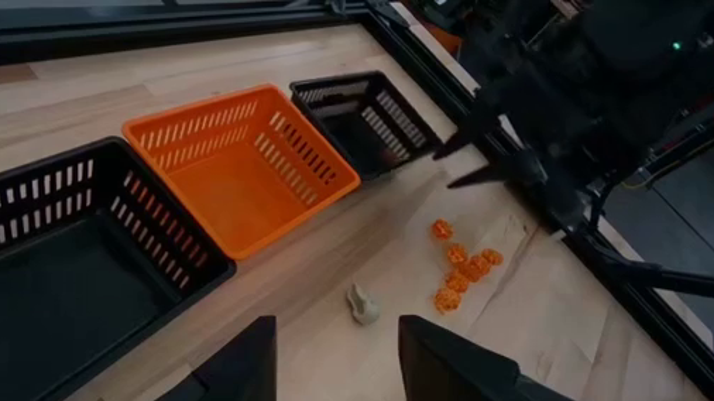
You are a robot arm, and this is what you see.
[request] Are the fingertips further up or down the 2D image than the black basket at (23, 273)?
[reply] In the 2D image, the fingertips appear further down.
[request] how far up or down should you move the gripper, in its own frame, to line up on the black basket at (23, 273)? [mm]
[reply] It's 42 millimeters down in the gripper's frame.
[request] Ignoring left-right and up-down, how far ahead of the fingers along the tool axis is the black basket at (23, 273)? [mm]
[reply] I'd say 146 millimeters.
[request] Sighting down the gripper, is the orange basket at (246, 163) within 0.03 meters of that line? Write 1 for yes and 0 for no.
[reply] 0
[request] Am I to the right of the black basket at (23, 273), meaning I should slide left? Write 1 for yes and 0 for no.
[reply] 1
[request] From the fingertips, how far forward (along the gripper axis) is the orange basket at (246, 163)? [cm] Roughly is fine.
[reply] The orange basket at (246, 163): 31 centimeters.
